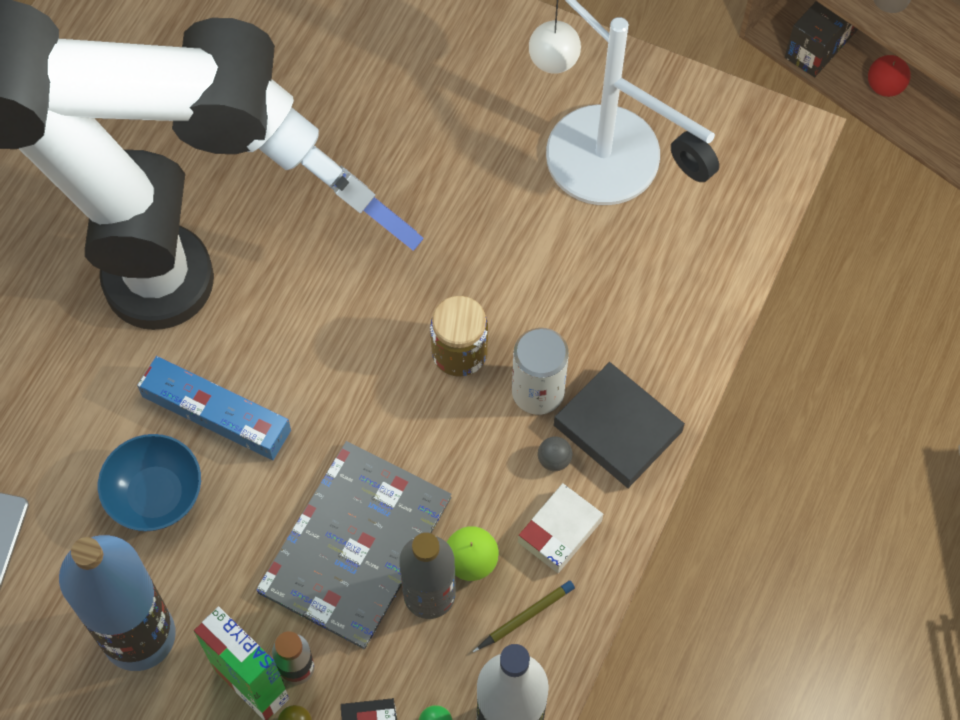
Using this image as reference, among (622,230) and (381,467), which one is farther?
(622,230)

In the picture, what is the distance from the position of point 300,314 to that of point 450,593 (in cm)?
44.0

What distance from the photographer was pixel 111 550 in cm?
184.2

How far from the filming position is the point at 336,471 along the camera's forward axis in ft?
7.078

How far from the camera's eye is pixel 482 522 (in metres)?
2.144

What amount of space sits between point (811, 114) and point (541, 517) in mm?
698

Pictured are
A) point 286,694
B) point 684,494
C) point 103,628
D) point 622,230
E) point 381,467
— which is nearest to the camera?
point 103,628

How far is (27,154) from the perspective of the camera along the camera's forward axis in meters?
1.931

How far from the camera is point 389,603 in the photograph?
2099 millimetres

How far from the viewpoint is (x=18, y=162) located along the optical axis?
2.354 metres

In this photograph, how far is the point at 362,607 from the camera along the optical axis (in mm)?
2086

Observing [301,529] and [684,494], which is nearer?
[301,529]

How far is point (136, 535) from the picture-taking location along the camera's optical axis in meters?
2.136

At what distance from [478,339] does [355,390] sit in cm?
18.0

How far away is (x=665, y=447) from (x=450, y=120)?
0.551 m

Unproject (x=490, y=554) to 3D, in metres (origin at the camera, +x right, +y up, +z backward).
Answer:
(0.012, -0.229, -2.074)

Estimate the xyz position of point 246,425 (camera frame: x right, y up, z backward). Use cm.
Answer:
(-28.6, -8.0, -215.5)
